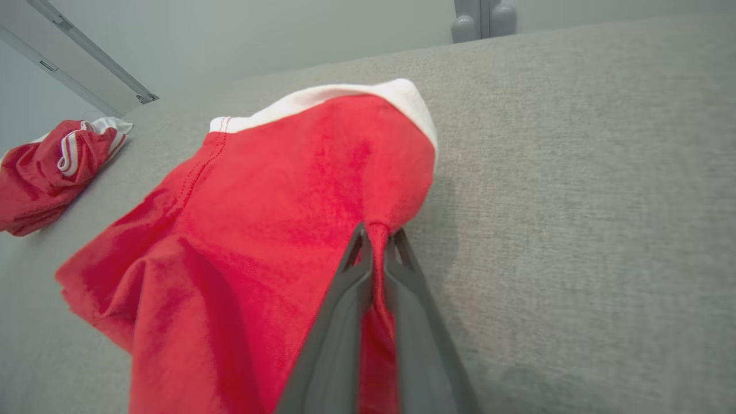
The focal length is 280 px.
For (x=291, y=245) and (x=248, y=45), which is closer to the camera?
(x=291, y=245)

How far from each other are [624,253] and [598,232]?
1.2 centimetres

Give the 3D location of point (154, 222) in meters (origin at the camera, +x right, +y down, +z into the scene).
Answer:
(-0.143, 0.011, 0.187)

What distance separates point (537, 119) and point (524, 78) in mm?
38

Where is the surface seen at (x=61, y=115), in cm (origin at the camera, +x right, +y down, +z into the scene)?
(-72.2, -21.3, 63.2)

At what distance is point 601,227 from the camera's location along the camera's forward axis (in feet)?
0.38

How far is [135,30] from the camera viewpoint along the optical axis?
1.968ft

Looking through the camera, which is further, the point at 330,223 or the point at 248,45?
the point at 248,45

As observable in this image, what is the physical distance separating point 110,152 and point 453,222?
0.41 metres

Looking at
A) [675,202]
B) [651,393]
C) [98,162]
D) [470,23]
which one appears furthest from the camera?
[470,23]

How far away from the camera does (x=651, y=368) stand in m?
0.09

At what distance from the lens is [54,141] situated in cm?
31.0

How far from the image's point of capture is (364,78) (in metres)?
0.23

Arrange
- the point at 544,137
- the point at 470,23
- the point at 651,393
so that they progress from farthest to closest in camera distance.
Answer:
the point at 470,23, the point at 544,137, the point at 651,393

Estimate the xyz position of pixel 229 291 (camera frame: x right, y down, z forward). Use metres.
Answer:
(-0.075, 0.047, 0.153)

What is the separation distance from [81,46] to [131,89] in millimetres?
135

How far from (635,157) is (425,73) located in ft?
0.46

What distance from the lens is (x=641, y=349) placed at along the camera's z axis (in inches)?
3.64

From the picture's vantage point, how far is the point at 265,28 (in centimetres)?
52.9

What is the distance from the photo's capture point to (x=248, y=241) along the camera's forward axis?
0.16 m

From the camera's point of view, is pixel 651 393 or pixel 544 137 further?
pixel 544 137

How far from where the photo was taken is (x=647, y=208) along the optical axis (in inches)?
4.42

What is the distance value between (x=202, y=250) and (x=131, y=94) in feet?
2.88
